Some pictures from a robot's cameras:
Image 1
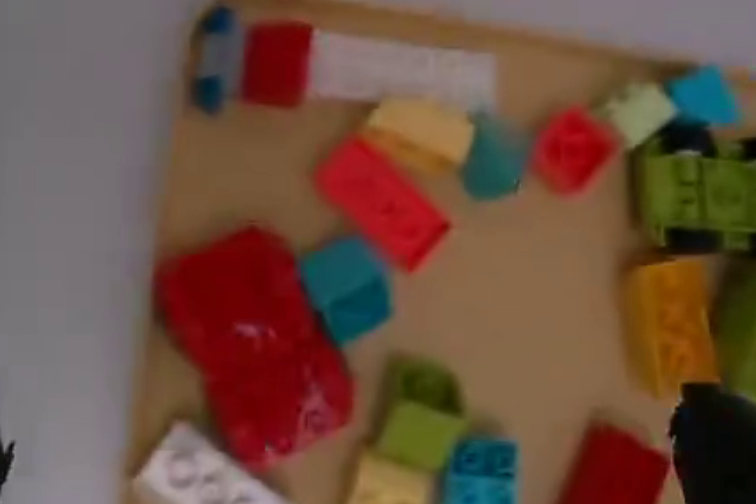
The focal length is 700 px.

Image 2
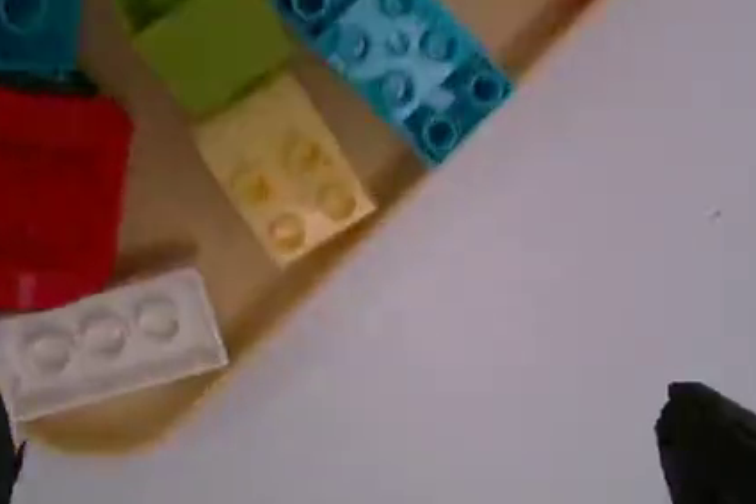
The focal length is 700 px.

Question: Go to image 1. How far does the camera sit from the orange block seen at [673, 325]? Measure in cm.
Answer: 33.6 cm

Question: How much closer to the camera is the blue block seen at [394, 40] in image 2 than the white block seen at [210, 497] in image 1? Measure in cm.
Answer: 11.2 cm

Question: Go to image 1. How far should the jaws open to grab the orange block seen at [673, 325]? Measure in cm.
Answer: 4.0 cm

